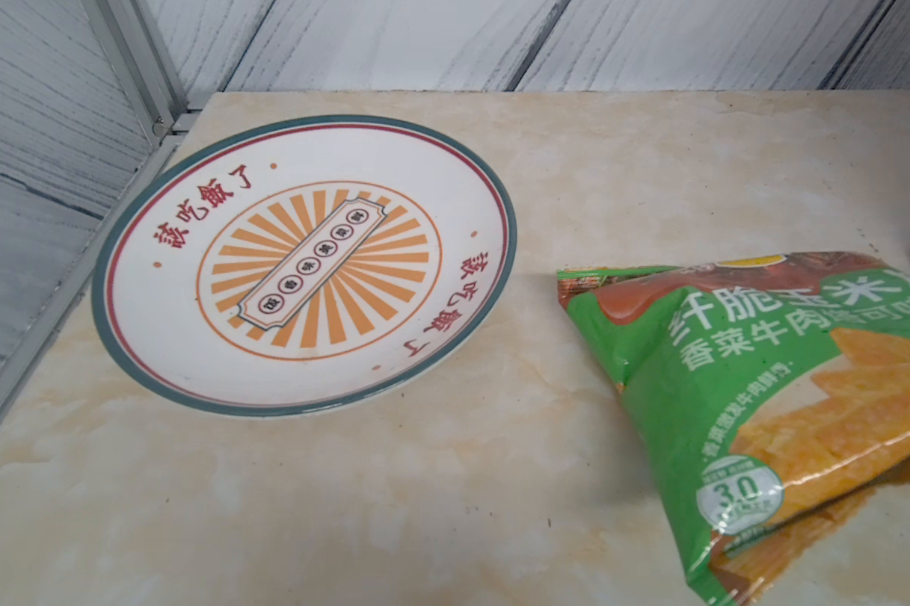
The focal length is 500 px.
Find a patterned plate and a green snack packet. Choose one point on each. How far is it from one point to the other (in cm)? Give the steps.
Patterned plate: at (307, 262), depth ≈ 25.1 cm
Green snack packet: at (806, 380), depth ≈ 14.9 cm
Difference in the image plane ≈ 17.9 cm
Depth difference = 25.1 − 14.9 = 10.2 cm
Distance = √(difference in the image plane² + depth difference²) = √(17.9² + 10.2²) = 20.6 cm
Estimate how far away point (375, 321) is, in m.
0.227
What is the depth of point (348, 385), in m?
0.202
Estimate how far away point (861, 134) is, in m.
0.311
